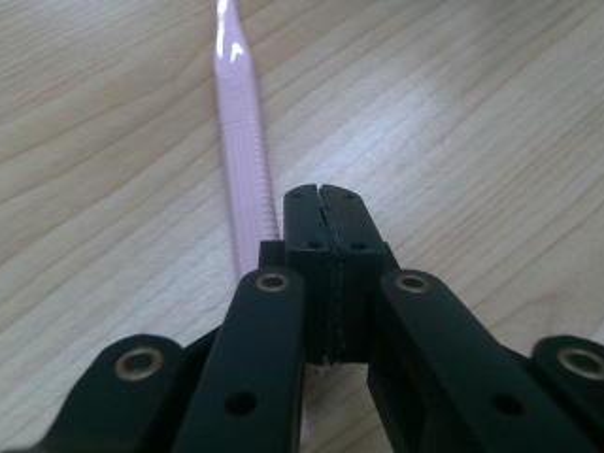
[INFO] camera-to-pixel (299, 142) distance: 5.0 inches
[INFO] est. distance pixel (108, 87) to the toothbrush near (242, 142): 1.9 inches
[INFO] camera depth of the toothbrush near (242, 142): 4.8 inches
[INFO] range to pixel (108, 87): 5.1 inches
